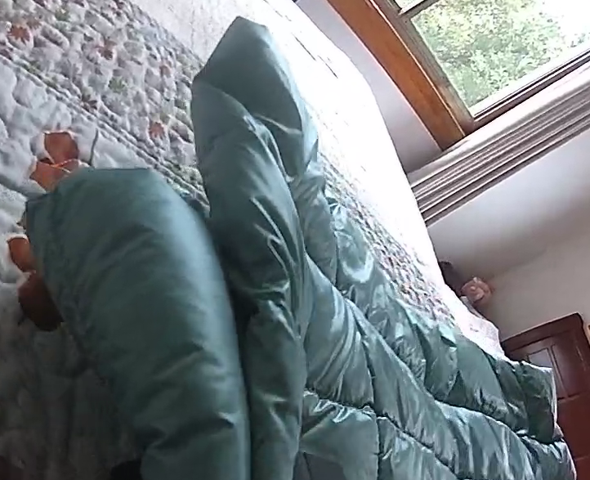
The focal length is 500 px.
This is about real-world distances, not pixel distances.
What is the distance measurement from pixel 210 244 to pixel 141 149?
17.2 centimetres

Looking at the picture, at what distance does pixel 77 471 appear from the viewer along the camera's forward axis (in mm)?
138

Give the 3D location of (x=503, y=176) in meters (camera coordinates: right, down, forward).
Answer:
(1.018, -0.322, 2.288)

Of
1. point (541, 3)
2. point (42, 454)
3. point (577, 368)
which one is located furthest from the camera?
point (577, 368)

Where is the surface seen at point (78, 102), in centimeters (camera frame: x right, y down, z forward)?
(-10.9, -7.3, 23.5)

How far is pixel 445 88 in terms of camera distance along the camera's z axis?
219.1 centimetres

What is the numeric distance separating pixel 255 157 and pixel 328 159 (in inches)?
16.46

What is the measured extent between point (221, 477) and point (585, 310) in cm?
315.5

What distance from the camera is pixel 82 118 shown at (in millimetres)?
232

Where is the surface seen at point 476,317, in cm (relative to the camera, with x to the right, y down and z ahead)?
(96.5, 38.6, 250.7)

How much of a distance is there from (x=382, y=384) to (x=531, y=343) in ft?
9.426

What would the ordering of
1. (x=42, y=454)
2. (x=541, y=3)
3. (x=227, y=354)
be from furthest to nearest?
(x=541, y=3)
(x=42, y=454)
(x=227, y=354)

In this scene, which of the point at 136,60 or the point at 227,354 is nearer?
the point at 227,354

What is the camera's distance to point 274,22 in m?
0.708

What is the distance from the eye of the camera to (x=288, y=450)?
9.0 cm

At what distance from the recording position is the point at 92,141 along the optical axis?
0.228 m

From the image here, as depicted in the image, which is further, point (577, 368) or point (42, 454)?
point (577, 368)

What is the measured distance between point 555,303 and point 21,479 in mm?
3183

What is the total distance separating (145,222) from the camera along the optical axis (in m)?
0.098

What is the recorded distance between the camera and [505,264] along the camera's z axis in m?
3.025

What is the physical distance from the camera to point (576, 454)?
215.1cm

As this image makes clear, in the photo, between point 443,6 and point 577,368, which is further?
point 577,368

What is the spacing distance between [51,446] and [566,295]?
318.0 cm
